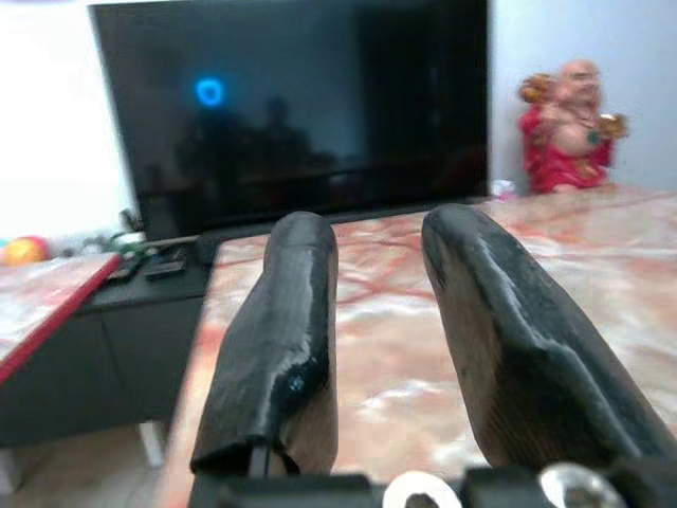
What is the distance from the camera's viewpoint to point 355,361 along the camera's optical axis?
0.389 meters

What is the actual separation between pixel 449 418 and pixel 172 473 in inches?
7.55

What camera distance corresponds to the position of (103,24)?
1.050 meters

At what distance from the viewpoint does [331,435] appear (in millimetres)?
75

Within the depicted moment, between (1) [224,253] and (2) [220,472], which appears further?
(1) [224,253]

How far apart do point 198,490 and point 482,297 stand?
2.01 inches

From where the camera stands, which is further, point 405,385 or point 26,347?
point 26,347

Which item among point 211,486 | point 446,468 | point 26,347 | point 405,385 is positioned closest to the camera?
point 211,486

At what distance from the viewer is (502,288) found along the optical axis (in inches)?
2.61

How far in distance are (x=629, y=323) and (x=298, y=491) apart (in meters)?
0.449

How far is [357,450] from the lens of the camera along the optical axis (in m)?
0.284

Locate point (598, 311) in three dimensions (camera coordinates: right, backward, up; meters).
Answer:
(0.260, -0.427, -0.061)

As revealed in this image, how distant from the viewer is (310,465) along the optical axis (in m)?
0.071

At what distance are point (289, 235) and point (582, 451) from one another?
0.060m

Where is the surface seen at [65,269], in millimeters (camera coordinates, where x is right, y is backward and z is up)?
(-501, -772, -33)

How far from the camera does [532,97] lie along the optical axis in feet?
4.355

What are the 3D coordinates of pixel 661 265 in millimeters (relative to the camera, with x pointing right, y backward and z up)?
(397, -523, -17)

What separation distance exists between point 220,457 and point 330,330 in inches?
0.95

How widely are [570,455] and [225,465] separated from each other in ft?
0.169

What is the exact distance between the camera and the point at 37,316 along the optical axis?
0.564 m

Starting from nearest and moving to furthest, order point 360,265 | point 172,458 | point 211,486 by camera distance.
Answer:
1. point 211,486
2. point 172,458
3. point 360,265

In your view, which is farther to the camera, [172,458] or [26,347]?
[26,347]

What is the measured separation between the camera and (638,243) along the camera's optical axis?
1.993 ft
